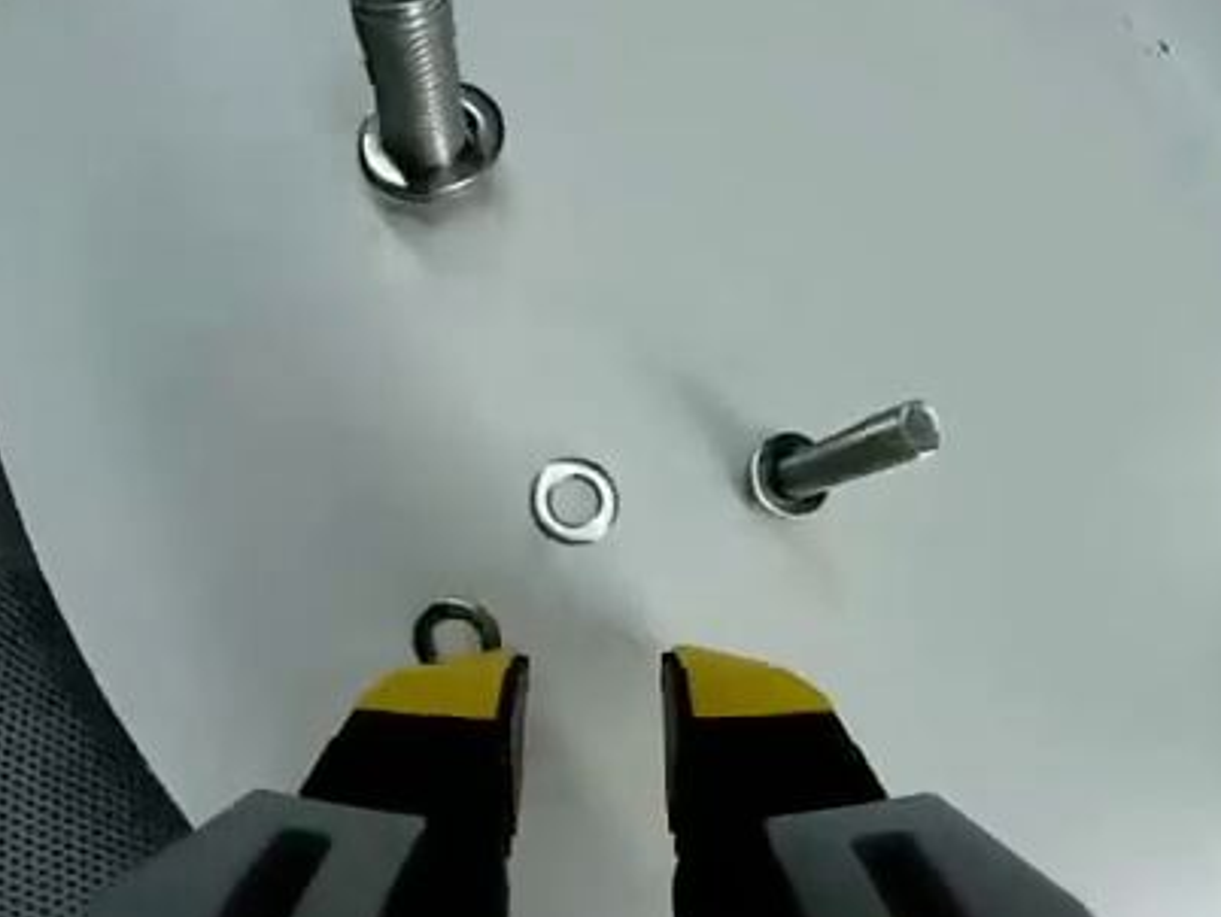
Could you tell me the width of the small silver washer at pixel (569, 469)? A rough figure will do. 2 centimeters
